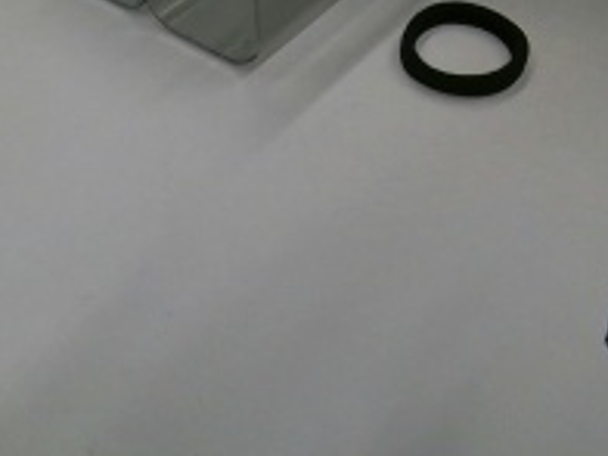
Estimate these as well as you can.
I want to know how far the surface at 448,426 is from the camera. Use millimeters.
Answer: 174
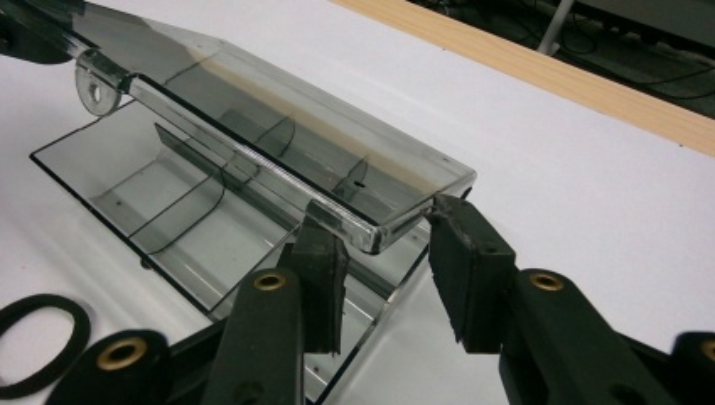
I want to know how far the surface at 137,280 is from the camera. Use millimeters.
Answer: 190
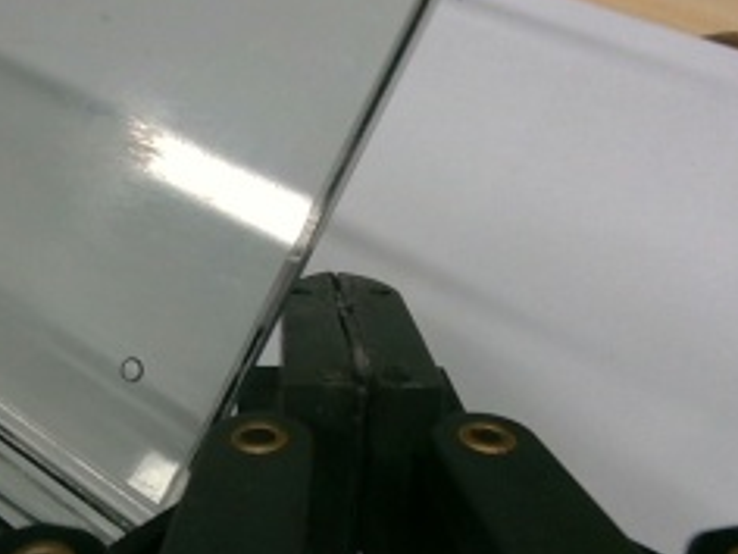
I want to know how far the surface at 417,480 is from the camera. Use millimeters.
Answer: 77
